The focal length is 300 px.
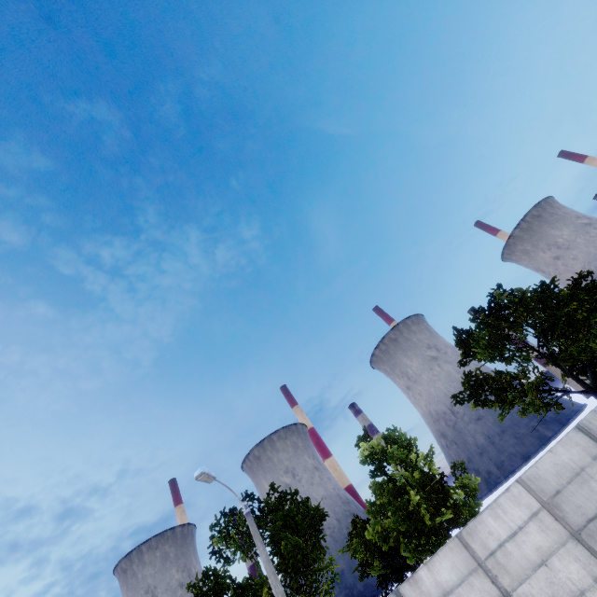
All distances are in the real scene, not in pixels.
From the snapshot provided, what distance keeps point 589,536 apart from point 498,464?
232ft

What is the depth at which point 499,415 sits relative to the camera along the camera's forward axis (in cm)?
1554

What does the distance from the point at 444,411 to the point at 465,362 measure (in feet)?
237

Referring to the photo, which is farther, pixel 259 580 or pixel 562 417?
pixel 562 417

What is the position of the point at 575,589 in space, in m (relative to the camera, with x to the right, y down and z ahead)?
(8.30, 8.72, 8.96)

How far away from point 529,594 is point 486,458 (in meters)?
72.6

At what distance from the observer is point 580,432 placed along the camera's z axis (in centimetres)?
1067

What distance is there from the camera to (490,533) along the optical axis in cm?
1026

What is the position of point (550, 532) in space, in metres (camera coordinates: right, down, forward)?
(8.23, 7.62, 9.73)

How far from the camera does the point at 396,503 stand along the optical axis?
13.4 meters

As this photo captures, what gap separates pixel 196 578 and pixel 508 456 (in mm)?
74317

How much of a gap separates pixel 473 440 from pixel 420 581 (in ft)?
245

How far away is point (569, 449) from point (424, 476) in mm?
6030

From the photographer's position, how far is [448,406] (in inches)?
3068

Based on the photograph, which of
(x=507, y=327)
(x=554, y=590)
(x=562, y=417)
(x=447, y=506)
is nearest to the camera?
(x=554, y=590)

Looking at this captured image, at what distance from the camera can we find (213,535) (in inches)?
663

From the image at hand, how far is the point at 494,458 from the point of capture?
65.6 m

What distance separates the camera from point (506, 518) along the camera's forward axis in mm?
10289

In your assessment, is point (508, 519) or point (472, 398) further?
point (472, 398)

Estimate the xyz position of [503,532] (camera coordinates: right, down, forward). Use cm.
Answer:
(696, 794, 1015)

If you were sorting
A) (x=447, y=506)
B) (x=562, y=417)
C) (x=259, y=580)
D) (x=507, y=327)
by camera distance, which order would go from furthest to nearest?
(x=562, y=417), (x=259, y=580), (x=507, y=327), (x=447, y=506)

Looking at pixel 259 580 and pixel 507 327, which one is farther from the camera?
pixel 259 580

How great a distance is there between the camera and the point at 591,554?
9172mm
